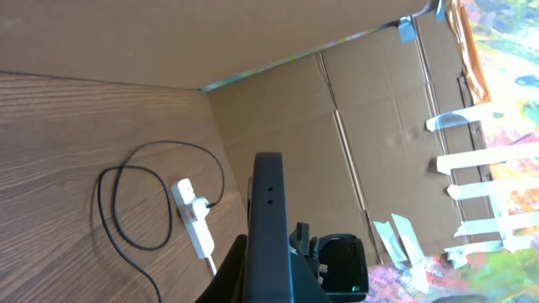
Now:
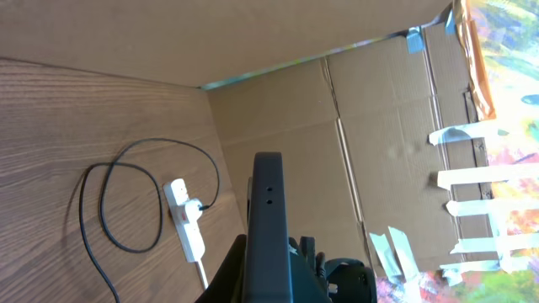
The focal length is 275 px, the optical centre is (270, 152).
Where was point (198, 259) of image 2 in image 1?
[208, 255]
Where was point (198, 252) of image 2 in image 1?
[207, 248]
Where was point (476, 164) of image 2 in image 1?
[474, 147]
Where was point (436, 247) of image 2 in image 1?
[440, 231]
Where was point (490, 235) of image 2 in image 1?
[492, 216]
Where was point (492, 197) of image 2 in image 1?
[491, 179]
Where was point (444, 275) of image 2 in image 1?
[449, 258]
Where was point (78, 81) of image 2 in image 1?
[84, 90]
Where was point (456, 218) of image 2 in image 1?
[457, 201]
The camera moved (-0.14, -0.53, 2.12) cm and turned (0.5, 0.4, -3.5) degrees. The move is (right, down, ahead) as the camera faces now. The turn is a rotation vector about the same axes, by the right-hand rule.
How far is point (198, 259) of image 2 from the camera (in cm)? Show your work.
Same point in image 1: (208, 255)
Lens distortion: small
Without the rotation = (208, 255) rotated by (-0.5, -0.4, 3.5) degrees = (199, 254)
Parallax in y = 254 - 259 = -5 px, too small to triangulate
Depth ~ 68.8 cm
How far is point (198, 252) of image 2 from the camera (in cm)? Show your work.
Same point in image 1: (207, 248)
Lens distortion: small
Without the rotation = (207, 248) rotated by (-0.5, -0.4, 3.5) degrees = (199, 247)
Parallax in y = 247 - 252 = -5 px, too small to triangulate
Depth ~ 68.9 cm
